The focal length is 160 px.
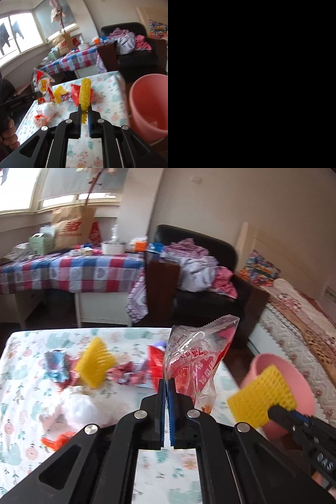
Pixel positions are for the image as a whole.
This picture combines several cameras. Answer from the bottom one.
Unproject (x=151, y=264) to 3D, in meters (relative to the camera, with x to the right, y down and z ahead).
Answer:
(-0.085, -0.376, 0.770)

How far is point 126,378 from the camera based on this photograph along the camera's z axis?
0.760 ft

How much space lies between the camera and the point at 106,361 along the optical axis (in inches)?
10.13

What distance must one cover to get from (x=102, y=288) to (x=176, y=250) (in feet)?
2.21

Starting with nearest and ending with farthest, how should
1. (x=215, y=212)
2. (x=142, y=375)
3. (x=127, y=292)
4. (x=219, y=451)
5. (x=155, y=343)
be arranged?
1. (x=219, y=451)
2. (x=142, y=375)
3. (x=155, y=343)
4. (x=127, y=292)
5. (x=215, y=212)

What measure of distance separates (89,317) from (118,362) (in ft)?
2.67

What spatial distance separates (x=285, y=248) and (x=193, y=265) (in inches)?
54.69

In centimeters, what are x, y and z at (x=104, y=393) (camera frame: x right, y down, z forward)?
(-10.4, 9.2, 23.4)

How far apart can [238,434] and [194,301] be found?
938mm

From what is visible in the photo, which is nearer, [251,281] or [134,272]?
[134,272]

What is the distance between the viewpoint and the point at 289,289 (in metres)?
1.12

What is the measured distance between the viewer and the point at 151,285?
832 millimetres

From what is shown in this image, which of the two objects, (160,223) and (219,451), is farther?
(160,223)

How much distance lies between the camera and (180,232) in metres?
1.15

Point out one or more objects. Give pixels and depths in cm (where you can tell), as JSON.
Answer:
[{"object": "floral cloth", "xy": [25, 426]}, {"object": "black armchair", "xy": [206, 294], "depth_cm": 103.7}, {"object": "white wad", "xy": [77, 405], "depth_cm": 15.8}, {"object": "bed", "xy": [310, 328]}, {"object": "pink bin", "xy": [294, 388], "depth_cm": 33.6}, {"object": "checked-cloth table", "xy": [65, 271], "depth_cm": 69.4}]

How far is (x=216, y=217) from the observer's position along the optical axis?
1.20 m

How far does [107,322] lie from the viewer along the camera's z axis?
1.00 metres

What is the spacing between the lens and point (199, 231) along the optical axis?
127.8cm
